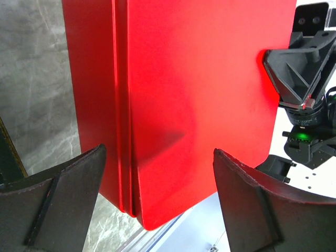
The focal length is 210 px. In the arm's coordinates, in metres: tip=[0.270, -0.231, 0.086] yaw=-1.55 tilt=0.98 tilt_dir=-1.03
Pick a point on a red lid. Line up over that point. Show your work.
Red lid: pixel (199, 78)
Where the gripper would land: (159, 151)
Error right in the picture ~ 0.041 m
Error up in the picture ~ 0.046 m
Picture right, in the arm's axes = (cos(yaw), sin(yaw)) = (cos(-1.55), sin(-1.55)) = (0.021, -1.000)
Picture up, in the arm's axes = (-sin(yaw), cos(yaw)) = (1.000, 0.021)
Move = error right * picture right + error up * picture up = 0.041 * (0.021, -1.000) + 0.046 * (1.000, 0.021) = (0.047, -0.040) m
Goal = tip + move = (0.270, -0.231) + (0.047, -0.040) = (0.317, -0.271) m
Length of the move = sqrt(0.047**2 + (-0.040)**2) = 0.062 m
Lined up before moving (within 0.02 m)? 0.062 >= 0.02, so no
